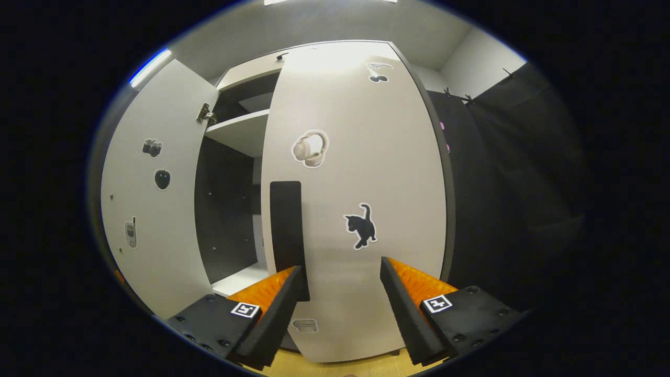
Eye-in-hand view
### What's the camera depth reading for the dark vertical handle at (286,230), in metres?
I'd estimate 0.158 m.

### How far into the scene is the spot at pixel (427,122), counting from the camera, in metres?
Roughly 0.202 m from the viewpoint.

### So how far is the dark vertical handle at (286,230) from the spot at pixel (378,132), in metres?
I'd say 0.174 m.

